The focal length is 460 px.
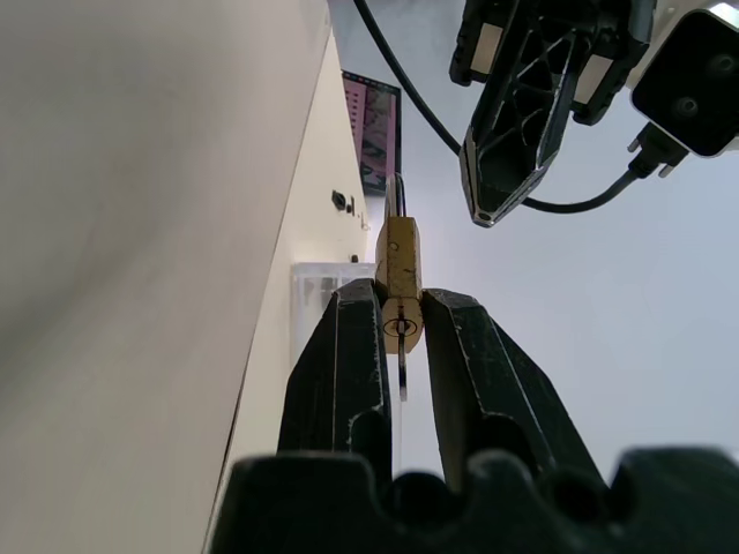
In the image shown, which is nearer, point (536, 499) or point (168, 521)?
point (536, 499)

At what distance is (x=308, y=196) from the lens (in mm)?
486

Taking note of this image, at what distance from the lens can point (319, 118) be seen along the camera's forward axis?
528mm

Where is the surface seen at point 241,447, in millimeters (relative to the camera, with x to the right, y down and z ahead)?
(-87, 118, 310)

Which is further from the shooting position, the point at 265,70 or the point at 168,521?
the point at 265,70

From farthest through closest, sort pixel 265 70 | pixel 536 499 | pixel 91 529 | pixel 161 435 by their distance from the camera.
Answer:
pixel 265 70 > pixel 161 435 > pixel 91 529 > pixel 536 499

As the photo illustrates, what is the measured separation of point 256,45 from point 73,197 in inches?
8.47

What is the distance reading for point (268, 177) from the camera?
35.3 cm

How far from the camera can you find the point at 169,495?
0.214 m

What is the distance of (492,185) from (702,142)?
10.6cm

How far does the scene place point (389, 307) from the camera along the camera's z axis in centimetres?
10.0

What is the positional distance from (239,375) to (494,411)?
26.7 centimetres

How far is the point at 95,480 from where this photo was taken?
16.3 cm

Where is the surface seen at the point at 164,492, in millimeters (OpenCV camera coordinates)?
(-97, 102, 211)

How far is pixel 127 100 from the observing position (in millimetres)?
175

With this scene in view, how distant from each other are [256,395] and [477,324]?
28.8 centimetres

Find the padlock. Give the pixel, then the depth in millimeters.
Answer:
(402, 259), 108 millimeters

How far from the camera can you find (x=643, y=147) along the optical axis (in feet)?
0.638
